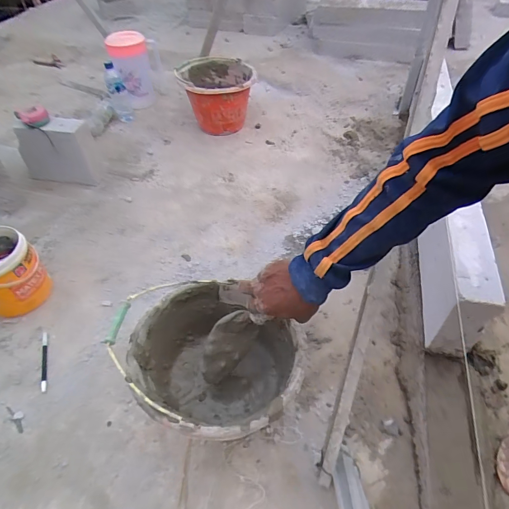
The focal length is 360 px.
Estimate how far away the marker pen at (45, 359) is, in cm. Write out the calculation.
Edges: (45, 331), (43, 393)
Real size across the line of sight ≈ 13.4 cm
Size in pixels = √((45 − 43)² + (393 − 331)²) = 62 px
Depth = focal length × real size ÷ size in pixels = 360 × 13.4 ÷ 62 = 77.8 cm
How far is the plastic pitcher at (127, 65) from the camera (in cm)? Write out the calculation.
Edges: (116, 31), (150, 106)
Real size across the line of sight ≈ 33.2 cm
Size in pixels = √((150 − 116)² + (106 − 31)²) = 82 px
Depth = focal length × real size ÷ size in pixels = 360 × 33.2 ÷ 82 = 145.8 cm
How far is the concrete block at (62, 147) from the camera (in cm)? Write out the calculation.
Edges: (18, 152), (97, 152)
Real size across the line of sight ≈ 25.7 cm
Size in pixels = 97 − 18 = 79 px
Depth = focal length × real size ÷ size in pixels = 360 × 25.7 ÷ 79 = 117.1 cm
